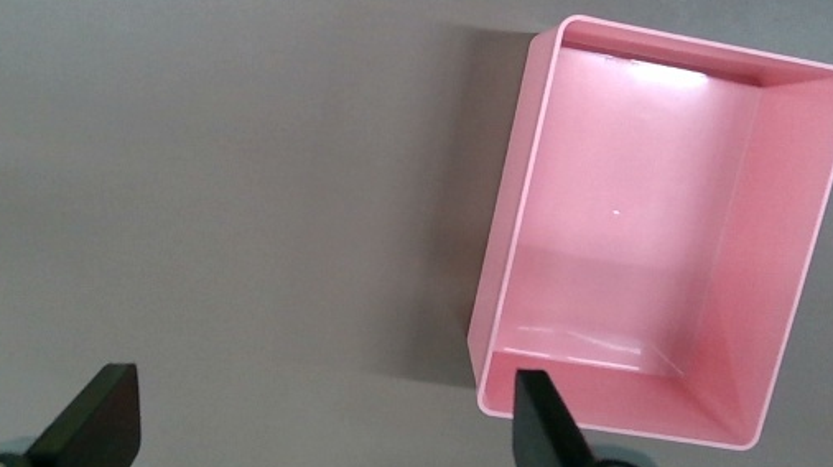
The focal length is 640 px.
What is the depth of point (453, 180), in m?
0.588
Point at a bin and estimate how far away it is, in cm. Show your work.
Pixel: (511, 231)
Edge pixels: (496, 205), (805, 271)
Size in the image = sqrt((805 - 496)**2 + (271 - 205)**2) = 316 px
Physical size ~ 25.2 cm
Distance = focal length * physical size / size in the image = 640 * 25.2 / 316 = 51.0 cm
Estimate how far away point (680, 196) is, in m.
0.598
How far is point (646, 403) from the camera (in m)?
0.570
